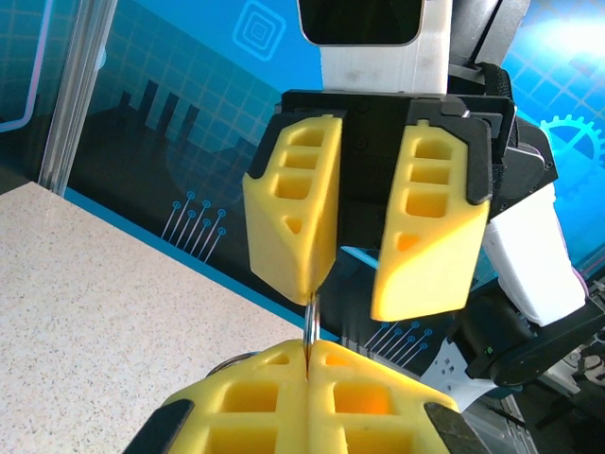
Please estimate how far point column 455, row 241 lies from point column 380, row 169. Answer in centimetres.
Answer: 6.6
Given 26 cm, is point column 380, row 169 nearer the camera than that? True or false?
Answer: true
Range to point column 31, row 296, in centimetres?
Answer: 55.9
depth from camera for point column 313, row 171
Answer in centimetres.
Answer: 11.1
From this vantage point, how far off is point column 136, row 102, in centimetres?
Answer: 69.2
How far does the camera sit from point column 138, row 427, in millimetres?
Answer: 495
